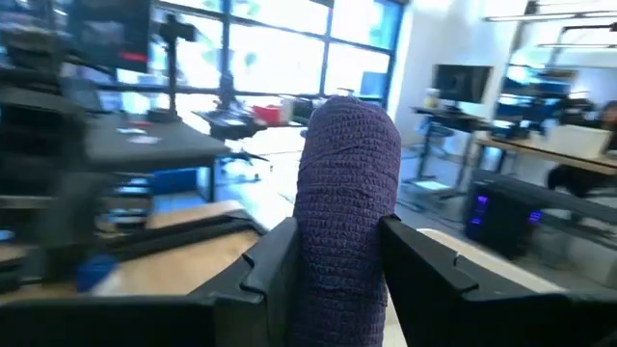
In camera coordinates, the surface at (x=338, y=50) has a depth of 441 centimeters.
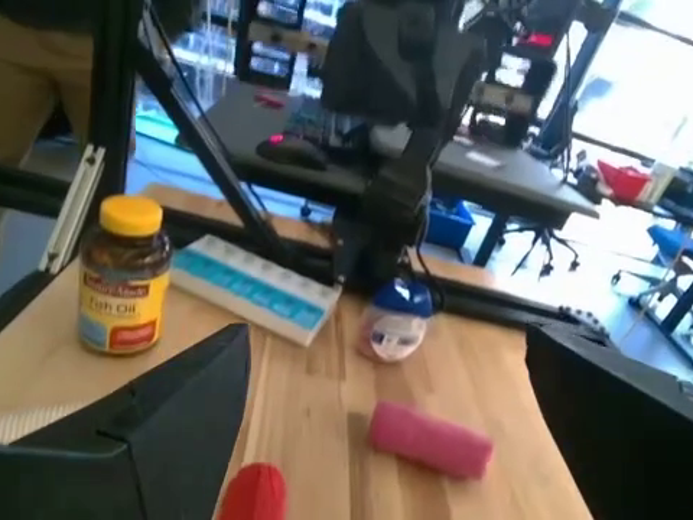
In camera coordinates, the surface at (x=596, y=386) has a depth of 8 centimeters.
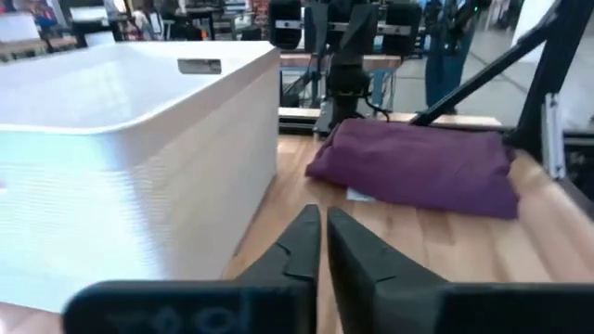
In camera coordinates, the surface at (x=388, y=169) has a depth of 46 centimeters.
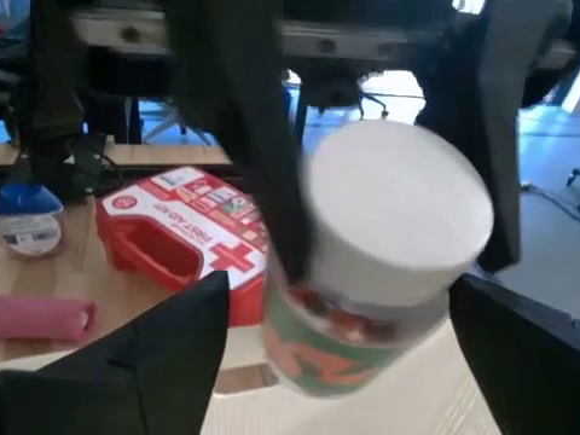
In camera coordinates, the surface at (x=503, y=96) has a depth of 12 centimeters.
